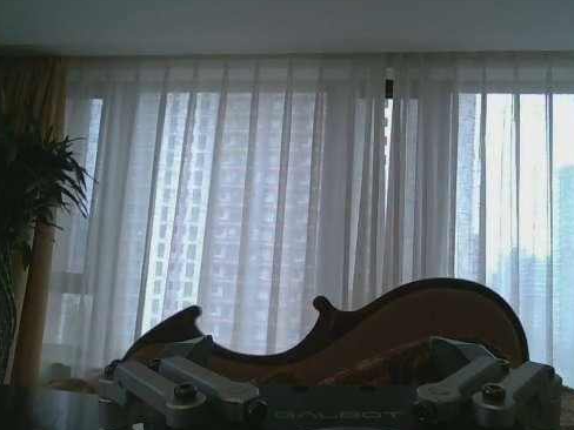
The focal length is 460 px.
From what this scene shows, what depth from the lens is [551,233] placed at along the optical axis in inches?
91.28

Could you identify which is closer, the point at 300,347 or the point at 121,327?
the point at 300,347

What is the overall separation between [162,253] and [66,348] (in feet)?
2.616

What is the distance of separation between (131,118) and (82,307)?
1159mm

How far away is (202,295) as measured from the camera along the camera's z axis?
2.560 m

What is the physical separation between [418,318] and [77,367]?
1.985m

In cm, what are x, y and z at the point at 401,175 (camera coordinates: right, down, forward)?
(63.1, -21.4, 251.4)

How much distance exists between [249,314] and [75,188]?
1.096 metres

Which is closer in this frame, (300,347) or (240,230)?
(300,347)

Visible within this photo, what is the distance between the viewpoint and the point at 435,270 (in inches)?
93.04

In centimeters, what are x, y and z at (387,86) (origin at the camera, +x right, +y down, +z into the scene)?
(57.9, -73.4, 265.3)

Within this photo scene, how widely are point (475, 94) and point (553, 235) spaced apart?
866 mm

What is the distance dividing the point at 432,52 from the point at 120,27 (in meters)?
1.675

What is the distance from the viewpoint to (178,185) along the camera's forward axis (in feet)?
8.858

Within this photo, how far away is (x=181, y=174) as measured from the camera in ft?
8.880

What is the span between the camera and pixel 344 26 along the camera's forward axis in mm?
2240

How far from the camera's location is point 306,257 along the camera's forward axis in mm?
2501

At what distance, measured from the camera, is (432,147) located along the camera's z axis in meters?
2.520

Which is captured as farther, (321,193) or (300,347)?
(321,193)

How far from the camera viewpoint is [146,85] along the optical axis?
9.372 feet

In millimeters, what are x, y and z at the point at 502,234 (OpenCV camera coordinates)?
(1131, 102, 2363)
